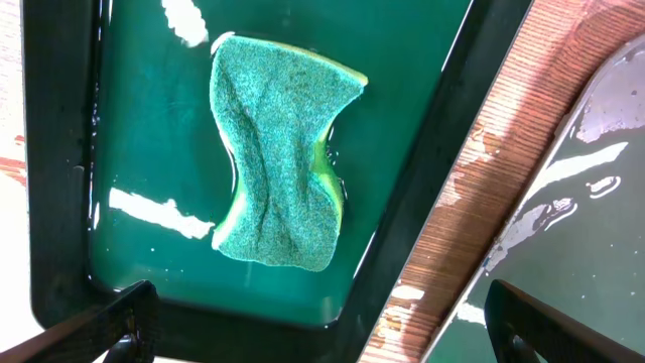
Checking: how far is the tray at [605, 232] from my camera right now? approx. 22.6 cm
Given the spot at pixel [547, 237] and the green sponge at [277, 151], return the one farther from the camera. the spot at pixel [547, 237]
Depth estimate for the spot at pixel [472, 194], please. approx. 21.0 cm
